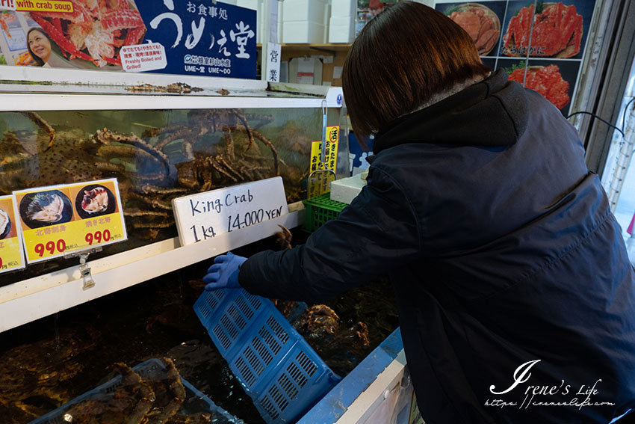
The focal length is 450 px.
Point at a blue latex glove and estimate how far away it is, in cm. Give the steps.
Pixel: (223, 272)
Edge pixels: (205, 289), (242, 256)
Size in pixels = sqrt((242 - 205)^2 + (289 - 256)^2) = 50 px
Actual size: about 11.2 cm
Distance from the camera = focal length * actual size / size in pixels = 450 * 11.2 / 50 = 100.8 cm
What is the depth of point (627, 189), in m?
1.995
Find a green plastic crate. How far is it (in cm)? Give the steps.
Pixel: (320, 211)
Edge pixels: (302, 226), (341, 202)
Size in pixels = sqrt((341 - 302)^2 + (226 - 202)^2) = 46 px
Actual size: about 14.2 cm
Distance from the camera = focal length * actual size / size in pixels = 450 * 14.2 / 46 = 138.9 cm
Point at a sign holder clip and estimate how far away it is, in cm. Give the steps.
Pixel: (85, 265)
Edge pixels: (83, 250), (87, 289)
Size in pixels = sqrt((87 - 83)^2 + (289 - 250)^2) = 39 px
Actual size: about 7.8 cm
Distance from the camera = focal length * actual size / size in pixels = 450 * 7.8 / 39 = 90.0 cm
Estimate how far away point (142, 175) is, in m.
1.046
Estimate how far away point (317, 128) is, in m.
1.505
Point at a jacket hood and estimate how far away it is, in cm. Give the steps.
Pixel: (465, 117)
Edge pixels: (374, 141), (528, 102)
Size in pixels = sqrt((528 - 374)^2 + (141 - 102)^2) = 159 px
Actual size: about 25.9 cm
Distance from the camera = focal length * actual size / size in pixels = 450 * 25.9 / 159 = 73.3 cm
